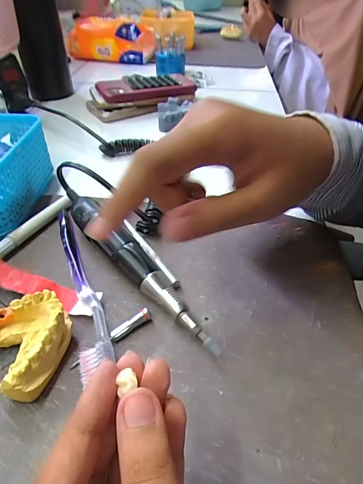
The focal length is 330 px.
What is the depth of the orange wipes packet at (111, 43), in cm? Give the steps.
Endpoints: (68, 34), (156, 43)
Physical size ≈ 18.6 cm
Apparent size = sqrt((156 - 68)^2 + (43 - 34)^2) = 88 px
Depth = focal length * physical size / apparent size = 330 * 18.6 / 88 = 69.8 cm
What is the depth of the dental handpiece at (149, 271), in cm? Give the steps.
Endpoints: (71, 199), (219, 351)
Physical size ≈ 16.0 cm
Apparent size = sqrt((219 - 71)^2 + (351 - 199)^2) = 212 px
Depth = focal length * physical size / apparent size = 330 * 16.0 / 212 = 24.9 cm
